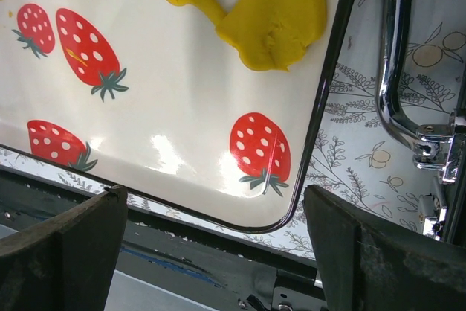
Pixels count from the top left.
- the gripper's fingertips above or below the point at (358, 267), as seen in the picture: Above.
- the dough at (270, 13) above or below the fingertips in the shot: Above.
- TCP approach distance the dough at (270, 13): 64 mm.
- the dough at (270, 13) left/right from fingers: Right 26 mm.
